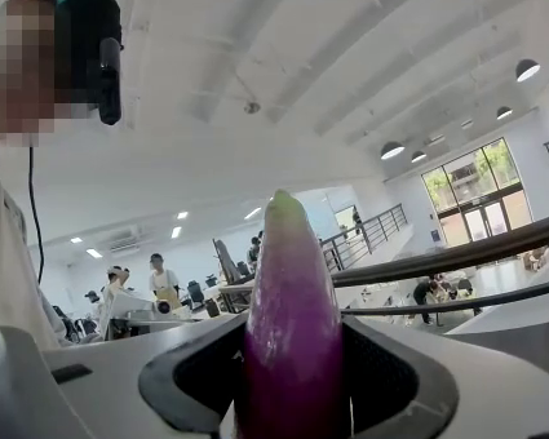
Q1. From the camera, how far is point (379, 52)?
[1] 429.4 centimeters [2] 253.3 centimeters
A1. 2

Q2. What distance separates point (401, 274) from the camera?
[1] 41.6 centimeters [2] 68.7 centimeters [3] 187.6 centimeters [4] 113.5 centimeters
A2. 2

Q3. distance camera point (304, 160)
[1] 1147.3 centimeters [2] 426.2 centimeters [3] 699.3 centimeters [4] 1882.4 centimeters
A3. 2

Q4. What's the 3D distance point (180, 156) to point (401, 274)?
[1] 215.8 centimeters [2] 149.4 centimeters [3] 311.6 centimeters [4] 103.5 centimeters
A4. 3

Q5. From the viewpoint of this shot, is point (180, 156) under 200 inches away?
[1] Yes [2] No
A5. 1

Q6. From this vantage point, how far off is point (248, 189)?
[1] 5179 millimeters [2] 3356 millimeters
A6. 2

